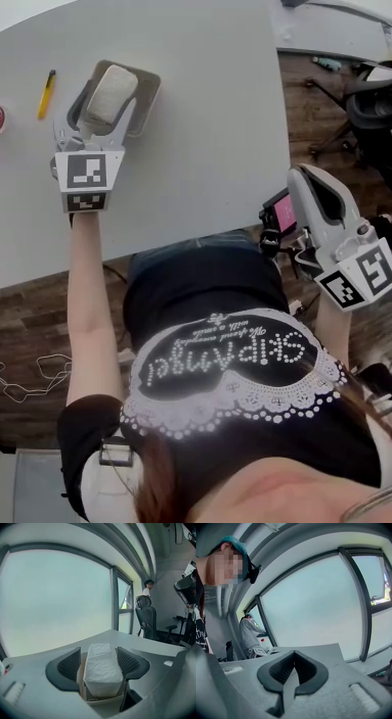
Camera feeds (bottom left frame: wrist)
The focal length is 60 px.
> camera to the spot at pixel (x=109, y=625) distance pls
Around 1.056 m.
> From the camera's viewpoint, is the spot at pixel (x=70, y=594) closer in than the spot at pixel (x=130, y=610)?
yes
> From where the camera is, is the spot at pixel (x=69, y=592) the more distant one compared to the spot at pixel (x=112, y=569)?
no
